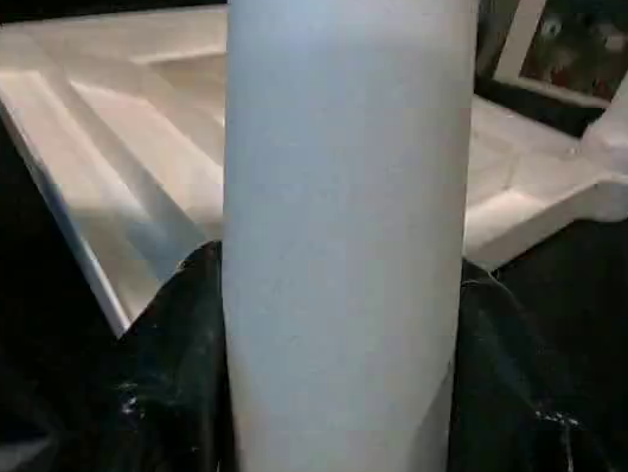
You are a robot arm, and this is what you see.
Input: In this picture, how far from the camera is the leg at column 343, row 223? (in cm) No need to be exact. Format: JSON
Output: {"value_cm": 7}
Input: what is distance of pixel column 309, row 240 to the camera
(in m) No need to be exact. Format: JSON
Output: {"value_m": 0.07}
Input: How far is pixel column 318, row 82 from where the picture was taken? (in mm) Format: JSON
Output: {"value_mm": 69}
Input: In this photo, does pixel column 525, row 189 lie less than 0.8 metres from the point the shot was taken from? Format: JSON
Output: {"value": true}
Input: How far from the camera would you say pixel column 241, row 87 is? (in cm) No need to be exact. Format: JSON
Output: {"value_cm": 7}
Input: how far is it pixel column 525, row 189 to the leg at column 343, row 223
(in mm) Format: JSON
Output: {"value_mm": 334}
